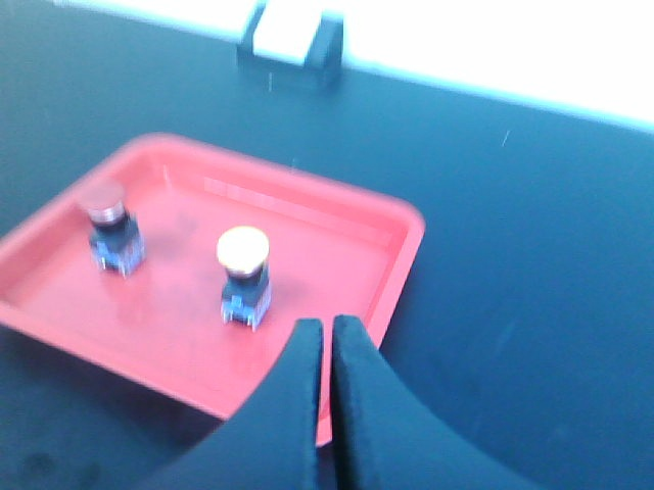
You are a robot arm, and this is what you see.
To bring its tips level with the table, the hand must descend 9.5 inches.
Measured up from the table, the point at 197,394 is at 1.3 inches.
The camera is 13.5 inches above the table.
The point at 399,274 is 1.2 inches above the table.
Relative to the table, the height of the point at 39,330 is 1.3 inches.
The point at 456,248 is 0.0 inches above the table.
